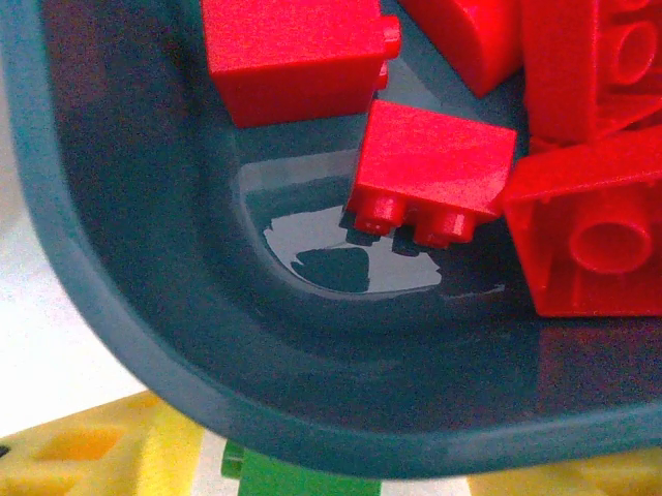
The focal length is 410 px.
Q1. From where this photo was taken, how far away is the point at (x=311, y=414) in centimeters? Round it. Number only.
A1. 5

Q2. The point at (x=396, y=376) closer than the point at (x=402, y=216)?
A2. Yes.

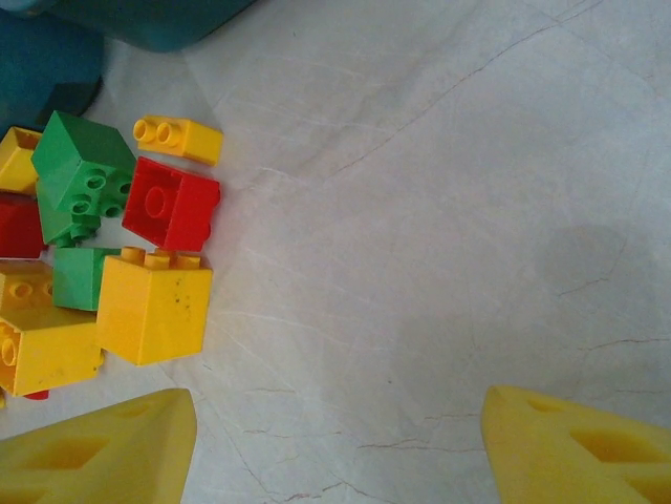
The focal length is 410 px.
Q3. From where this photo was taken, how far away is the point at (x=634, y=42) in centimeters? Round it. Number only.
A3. 11

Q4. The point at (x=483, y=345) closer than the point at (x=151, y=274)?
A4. Yes.

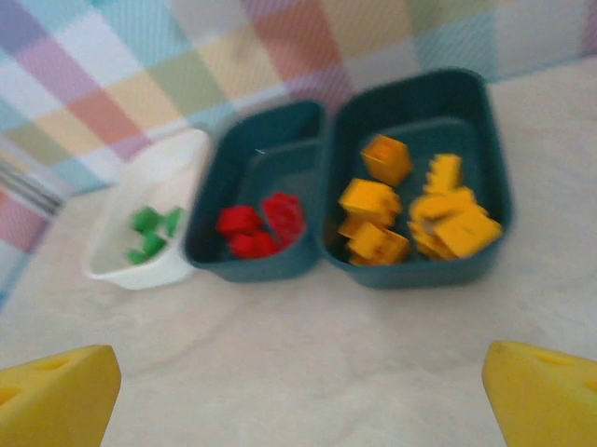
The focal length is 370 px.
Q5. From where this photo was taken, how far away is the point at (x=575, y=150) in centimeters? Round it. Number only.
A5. 35

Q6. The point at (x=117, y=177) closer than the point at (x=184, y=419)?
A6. No.

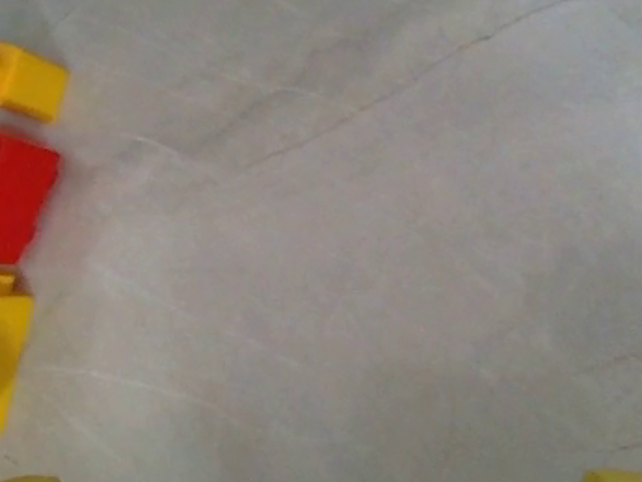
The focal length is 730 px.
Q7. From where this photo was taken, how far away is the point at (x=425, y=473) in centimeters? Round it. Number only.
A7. 15

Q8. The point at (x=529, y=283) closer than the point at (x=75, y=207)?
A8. Yes.

